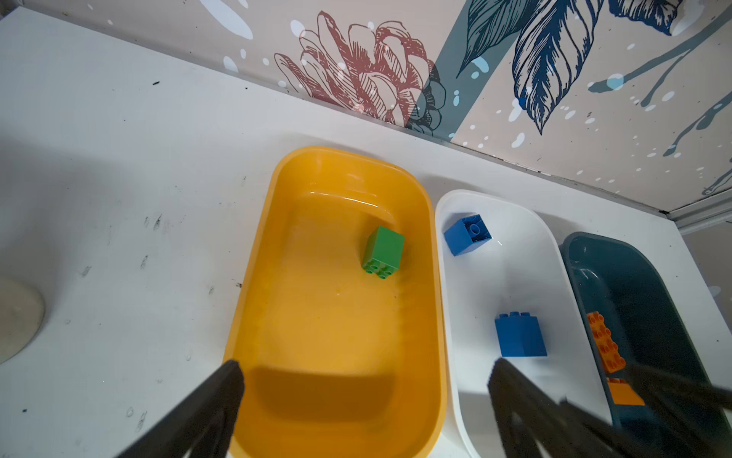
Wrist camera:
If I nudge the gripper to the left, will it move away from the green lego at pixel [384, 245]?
Yes.
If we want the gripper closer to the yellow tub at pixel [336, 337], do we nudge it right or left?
left
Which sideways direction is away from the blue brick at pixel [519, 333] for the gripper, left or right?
left
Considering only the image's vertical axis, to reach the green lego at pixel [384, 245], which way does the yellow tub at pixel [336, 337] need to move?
up
